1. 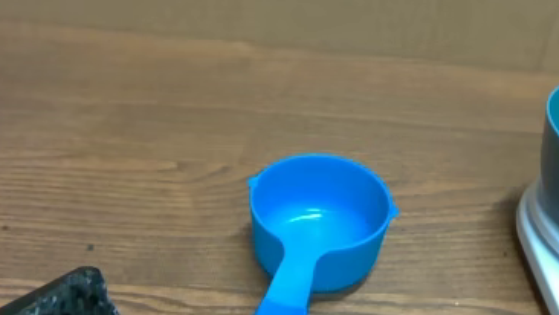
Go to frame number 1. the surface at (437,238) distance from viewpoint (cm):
34.3
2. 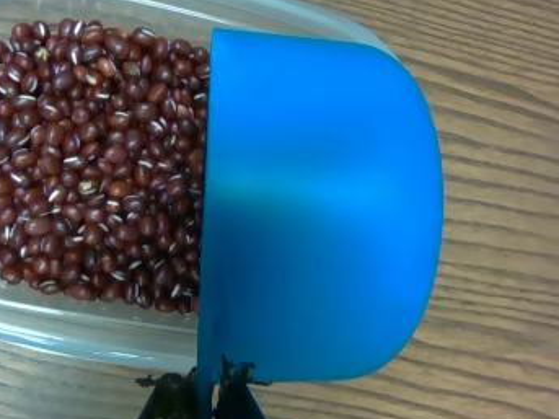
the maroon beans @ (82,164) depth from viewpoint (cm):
16.3
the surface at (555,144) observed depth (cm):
27.5
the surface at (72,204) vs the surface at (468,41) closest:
surface at (72,204)
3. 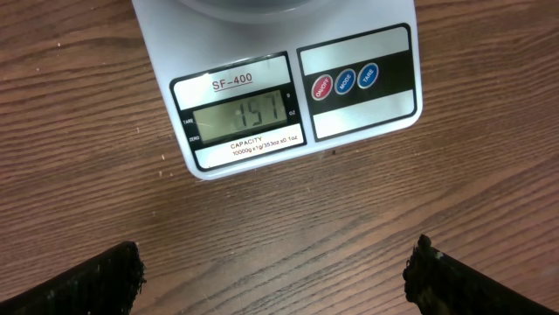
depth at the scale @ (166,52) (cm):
15.1
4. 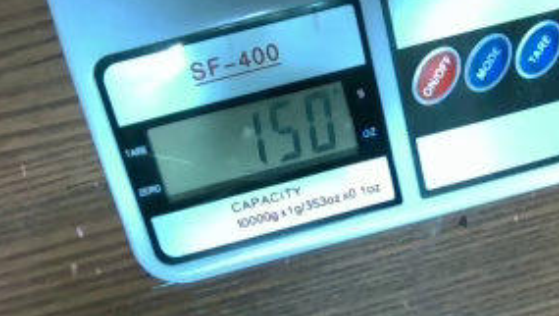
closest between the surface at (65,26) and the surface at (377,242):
surface at (65,26)
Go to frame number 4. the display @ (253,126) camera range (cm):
16.8
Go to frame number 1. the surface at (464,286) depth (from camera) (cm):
30.9
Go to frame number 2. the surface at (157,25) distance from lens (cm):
16.8
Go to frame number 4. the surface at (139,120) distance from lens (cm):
16.7
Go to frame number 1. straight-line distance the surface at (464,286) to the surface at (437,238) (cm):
4.3
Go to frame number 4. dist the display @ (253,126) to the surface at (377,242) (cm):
5.3
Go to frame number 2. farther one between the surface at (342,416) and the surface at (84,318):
surface at (342,416)
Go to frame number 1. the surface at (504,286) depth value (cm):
30.9
